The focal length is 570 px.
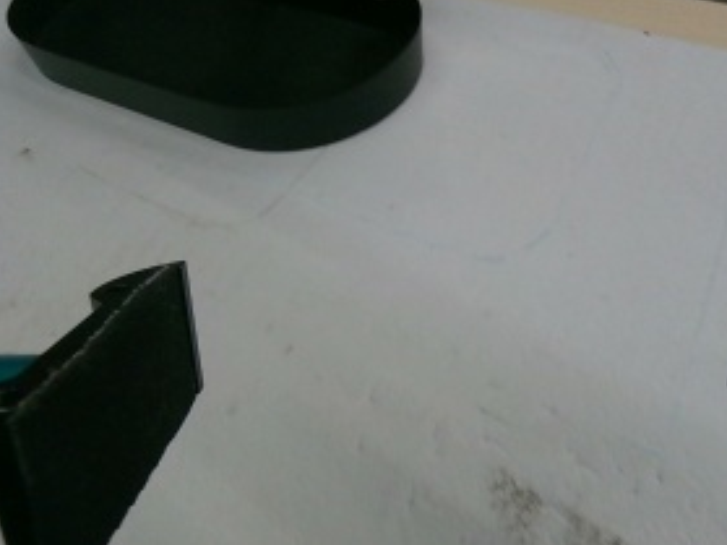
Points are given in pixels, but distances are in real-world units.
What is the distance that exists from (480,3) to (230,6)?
0.18 metres

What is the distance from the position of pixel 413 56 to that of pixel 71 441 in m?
0.29

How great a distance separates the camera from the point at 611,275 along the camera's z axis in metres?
0.24

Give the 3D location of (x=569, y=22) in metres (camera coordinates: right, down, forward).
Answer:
(0.133, -0.161, 0.351)

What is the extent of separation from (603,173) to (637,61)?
9.7 centimetres

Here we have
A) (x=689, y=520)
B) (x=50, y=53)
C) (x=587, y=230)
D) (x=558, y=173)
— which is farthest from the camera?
(x=50, y=53)

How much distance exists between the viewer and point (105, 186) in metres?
0.32

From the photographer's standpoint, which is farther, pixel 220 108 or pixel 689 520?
pixel 220 108

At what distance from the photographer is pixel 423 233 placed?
0.883 ft

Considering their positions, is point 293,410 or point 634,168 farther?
point 634,168

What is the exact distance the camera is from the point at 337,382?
231mm

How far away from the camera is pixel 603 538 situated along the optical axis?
185 mm

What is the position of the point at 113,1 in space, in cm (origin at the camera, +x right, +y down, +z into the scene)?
(-18.8, -20.5, 43.5)

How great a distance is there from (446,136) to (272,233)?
0.11m

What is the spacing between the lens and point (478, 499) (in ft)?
0.65

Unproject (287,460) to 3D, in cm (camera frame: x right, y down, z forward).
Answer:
(-2.8, 7.0, 21.6)

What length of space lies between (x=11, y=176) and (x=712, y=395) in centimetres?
37.0

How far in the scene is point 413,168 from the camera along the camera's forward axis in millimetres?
295

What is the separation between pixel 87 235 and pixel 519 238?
0.710 ft

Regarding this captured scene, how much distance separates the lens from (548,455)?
7.98 inches

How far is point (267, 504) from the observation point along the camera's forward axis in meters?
0.21

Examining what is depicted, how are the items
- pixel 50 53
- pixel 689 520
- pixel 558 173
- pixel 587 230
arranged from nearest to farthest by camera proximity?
1. pixel 689 520
2. pixel 587 230
3. pixel 558 173
4. pixel 50 53
